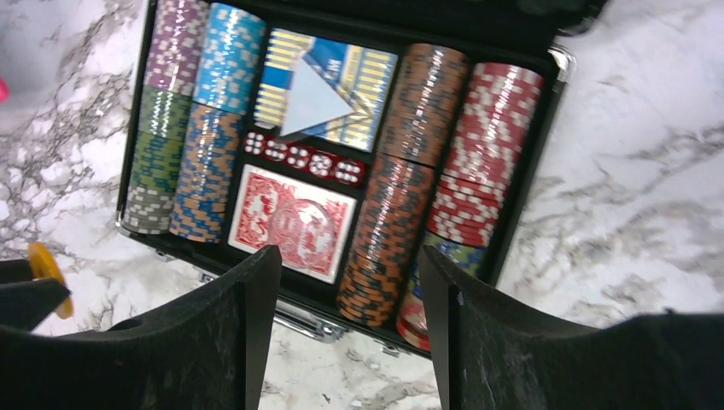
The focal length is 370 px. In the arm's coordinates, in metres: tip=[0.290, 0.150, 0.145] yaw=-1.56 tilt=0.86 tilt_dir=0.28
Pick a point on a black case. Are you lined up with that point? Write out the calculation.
Black case: at (501, 30)
Going straight down, the gripper lands at: (396, 229)
Error right in the picture ≈ 0.060 m
Error up in the picture ≈ 0.113 m
Picture right, in the arm's axes = (cos(yaw), sin(yaw)) = (cos(-1.56), sin(-1.56)) = (0.011, -1.000)
Picture up, in the arm's axes = (-sin(yaw), cos(yaw)) = (1.000, 0.011)
Move = error right × picture right + error up × picture up = 0.060 × (0.011, -1.000) + 0.113 × (1.000, 0.011) = (0.114, -0.059) m
Goal = tip + move = (0.290, 0.150) + (0.114, -0.059) = (0.404, 0.091) m
Length of the move = √(0.114² + (-0.059)²) = 0.128 m
Lined up (within 0.02 m)? 0.128 ≥ 0.02, so no
